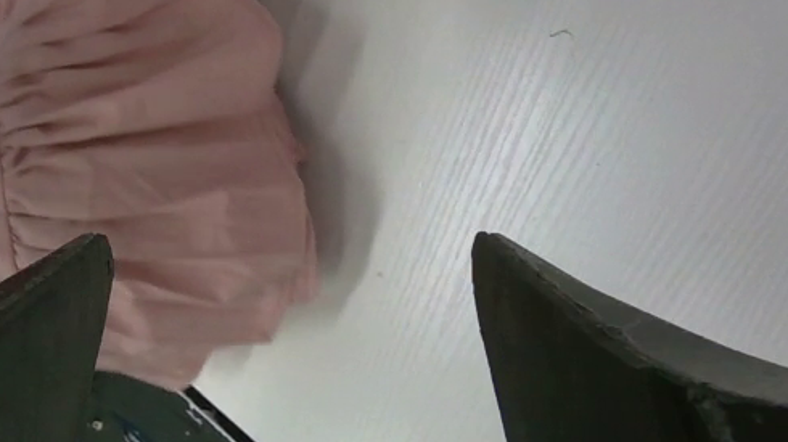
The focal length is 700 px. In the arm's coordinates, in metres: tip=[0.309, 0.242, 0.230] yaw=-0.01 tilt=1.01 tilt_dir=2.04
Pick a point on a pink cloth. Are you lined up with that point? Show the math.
Pink cloth: at (92, 40)
Going straight down, the gripper lands at: (569, 187)
Gap right in the picture ≈ -0.188 m
Gap up in the picture ≈ 0.070 m
Picture right, in the arm's axes = (cos(yaw), sin(yaw)) = (cos(-0.01), sin(-0.01)) = (1.000, -0.010)
Picture up, in the arm's axes = (-sin(yaw), cos(yaw)) = (0.010, 1.000)
Move = gap right * picture right + gap up * picture up = -0.188 * (1.000, -0.010) + 0.070 * (0.010, 1.000) = (-0.187, 0.072) m
Target = tip + move = (0.309, 0.242) + (-0.187, 0.072) = (0.122, 0.314) m
Length of the move = sqrt((-0.187)^2 + 0.072^2) = 0.200 m
Lined up (within 0.02 m)? 0.200 >= 0.02, so no
